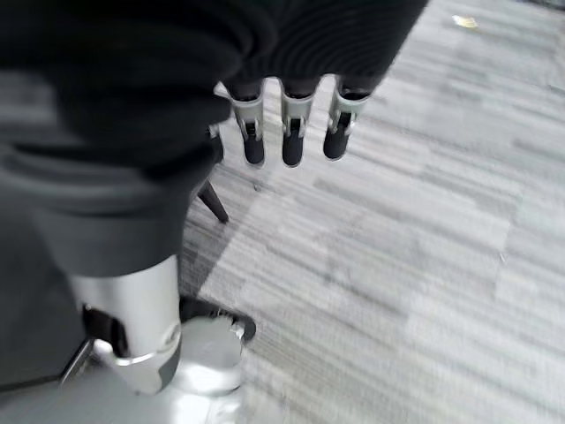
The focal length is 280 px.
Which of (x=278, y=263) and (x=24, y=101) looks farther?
(x=278, y=263)

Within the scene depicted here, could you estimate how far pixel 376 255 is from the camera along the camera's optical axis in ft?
2.022

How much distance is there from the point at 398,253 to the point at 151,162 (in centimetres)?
64.0

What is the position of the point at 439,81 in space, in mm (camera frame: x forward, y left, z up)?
(774, -473, 401)

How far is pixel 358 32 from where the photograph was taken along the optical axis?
6.7cm

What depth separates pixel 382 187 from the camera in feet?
2.220

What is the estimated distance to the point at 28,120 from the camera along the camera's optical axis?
0.040 m

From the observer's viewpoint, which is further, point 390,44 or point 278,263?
point 278,263

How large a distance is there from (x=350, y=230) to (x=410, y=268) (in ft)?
0.488

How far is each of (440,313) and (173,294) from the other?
614 millimetres

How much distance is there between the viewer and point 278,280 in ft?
2.054

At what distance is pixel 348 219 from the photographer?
65.8 cm

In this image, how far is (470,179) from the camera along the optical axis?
2.141 ft

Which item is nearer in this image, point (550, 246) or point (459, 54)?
point (550, 246)

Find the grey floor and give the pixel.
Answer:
(423, 222)

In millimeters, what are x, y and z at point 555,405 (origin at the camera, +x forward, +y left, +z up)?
(473, -504, -315)

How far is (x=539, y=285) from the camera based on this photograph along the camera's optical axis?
0.547 metres

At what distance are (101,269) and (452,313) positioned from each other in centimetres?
64.9
